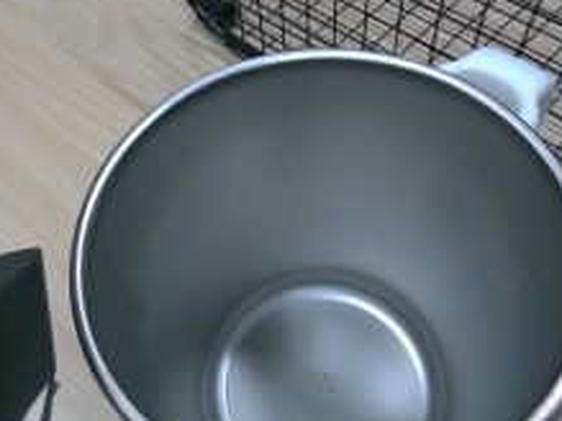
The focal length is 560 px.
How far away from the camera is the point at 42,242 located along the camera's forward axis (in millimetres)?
214

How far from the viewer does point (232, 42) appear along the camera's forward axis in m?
0.26

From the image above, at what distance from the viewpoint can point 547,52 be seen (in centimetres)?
24.7

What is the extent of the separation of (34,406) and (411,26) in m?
0.23

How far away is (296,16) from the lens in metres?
0.28

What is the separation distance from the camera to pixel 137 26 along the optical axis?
0.918 ft

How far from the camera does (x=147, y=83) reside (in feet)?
0.84

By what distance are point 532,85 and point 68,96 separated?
8.19 inches

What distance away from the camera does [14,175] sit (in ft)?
0.76

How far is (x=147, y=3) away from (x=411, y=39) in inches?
5.32

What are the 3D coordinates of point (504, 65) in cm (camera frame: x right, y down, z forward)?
(4.7, -3.0, 11.8)

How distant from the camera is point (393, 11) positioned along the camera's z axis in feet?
0.90

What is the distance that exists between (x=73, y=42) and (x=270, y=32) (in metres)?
0.10

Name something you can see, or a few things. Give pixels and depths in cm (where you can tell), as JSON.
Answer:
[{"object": "empty mug", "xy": [324, 306]}, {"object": "white handle", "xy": [504, 75], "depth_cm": 11.5}]

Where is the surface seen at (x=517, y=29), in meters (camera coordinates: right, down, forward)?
(0.107, -0.082, 0.257)
